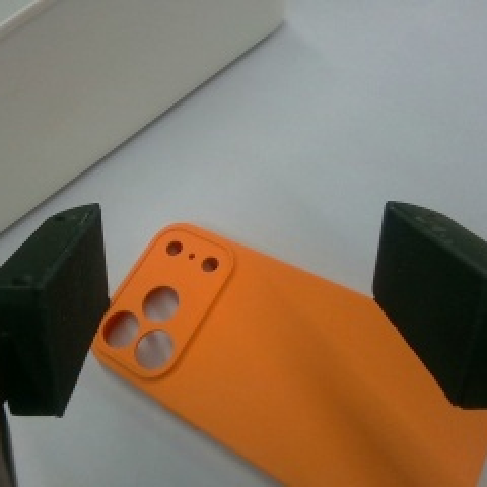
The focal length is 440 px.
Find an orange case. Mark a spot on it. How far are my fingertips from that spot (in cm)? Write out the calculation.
Where the fingertips would meet: at (245, 268), depth: about 11.2 cm
Orange case: at (293, 374), depth: about 16.3 cm
Ahead = object depth - fingertip depth = 16.3 - 11.2 = 5.1 cm
Right of the fingertips: about 2.2 cm
Down from the fingertips: about 4.2 cm
Distance = sqrt(ahead^2 + right^2 + down^2) = sqrt(5.1^2 + 2.2^2 + 4.2^2) = 7.0 cm
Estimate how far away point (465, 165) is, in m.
0.201
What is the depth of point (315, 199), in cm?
21.3
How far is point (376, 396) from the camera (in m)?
0.153
